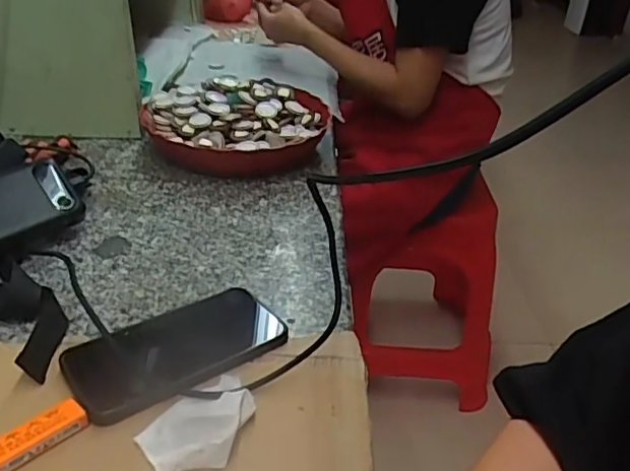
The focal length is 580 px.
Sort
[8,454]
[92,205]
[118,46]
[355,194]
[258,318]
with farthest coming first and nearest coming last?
[355,194], [118,46], [92,205], [258,318], [8,454]

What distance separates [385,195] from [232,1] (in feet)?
2.553

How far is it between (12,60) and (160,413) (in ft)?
1.881

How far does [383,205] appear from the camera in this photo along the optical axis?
3.499ft

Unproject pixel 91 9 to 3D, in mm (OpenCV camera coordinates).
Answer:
(-279, -283, 727)

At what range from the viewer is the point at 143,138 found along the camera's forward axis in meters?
0.800

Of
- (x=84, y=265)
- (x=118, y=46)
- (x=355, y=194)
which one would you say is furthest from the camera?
(x=355, y=194)

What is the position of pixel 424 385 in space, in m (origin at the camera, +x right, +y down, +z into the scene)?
(0.245, 0.337, 1.306)

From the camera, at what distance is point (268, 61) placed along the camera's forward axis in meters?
1.196

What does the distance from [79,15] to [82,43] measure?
3.6 centimetres

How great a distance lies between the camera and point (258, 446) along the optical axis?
0.380 metres

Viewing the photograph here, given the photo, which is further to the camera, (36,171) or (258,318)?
(36,171)

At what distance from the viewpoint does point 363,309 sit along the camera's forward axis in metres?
1.282

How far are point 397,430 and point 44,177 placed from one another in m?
0.977

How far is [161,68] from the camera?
1.066m

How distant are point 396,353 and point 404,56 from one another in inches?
25.50

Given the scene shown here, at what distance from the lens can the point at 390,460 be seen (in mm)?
1285

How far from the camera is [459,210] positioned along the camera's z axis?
1189 millimetres

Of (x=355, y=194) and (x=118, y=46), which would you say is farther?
(x=355, y=194)

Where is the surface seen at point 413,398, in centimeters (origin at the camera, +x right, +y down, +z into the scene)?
(22.0, 36.5, 130.3)

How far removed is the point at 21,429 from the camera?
1.214 ft

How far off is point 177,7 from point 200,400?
3.831 ft
